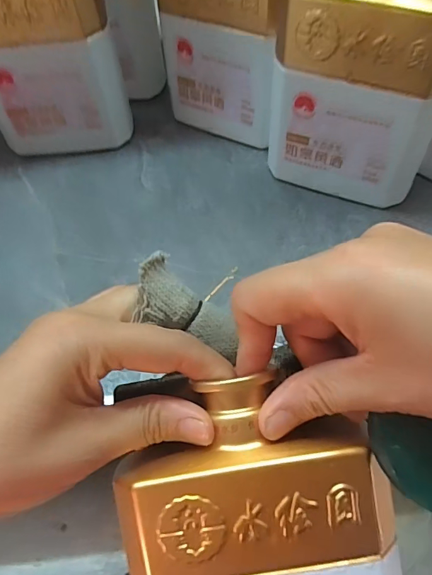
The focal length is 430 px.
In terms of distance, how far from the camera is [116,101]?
38.1 centimetres

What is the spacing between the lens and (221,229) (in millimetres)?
346

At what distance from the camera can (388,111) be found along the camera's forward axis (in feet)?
0.949

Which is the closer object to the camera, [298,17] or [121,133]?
[298,17]

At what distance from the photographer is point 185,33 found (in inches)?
13.92

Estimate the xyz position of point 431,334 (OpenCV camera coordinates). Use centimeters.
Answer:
(6.4, 1.5, 12.8)

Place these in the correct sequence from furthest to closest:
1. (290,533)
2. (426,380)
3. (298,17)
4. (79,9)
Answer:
1. (79,9)
2. (298,17)
3. (290,533)
4. (426,380)

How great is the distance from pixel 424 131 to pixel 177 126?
21.2cm

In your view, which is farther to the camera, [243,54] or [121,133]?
[121,133]

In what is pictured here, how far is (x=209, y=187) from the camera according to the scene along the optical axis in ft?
1.222

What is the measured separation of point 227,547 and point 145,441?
0.052m

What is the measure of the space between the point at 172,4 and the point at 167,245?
0.563 ft

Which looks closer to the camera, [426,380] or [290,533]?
[426,380]

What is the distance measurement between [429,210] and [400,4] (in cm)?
14.9

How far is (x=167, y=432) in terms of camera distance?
173 millimetres

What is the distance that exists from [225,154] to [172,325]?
243mm

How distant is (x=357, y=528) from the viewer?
157 mm

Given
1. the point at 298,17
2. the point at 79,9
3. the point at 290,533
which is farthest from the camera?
the point at 79,9

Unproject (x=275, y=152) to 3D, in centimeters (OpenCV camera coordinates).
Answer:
(4.7, -10.5, 36.0)

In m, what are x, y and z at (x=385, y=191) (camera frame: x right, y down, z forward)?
(0.126, -0.069, 0.333)

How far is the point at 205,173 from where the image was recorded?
0.382 m

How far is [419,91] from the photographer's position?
27.2 cm

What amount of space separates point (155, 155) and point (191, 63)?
0.076 meters
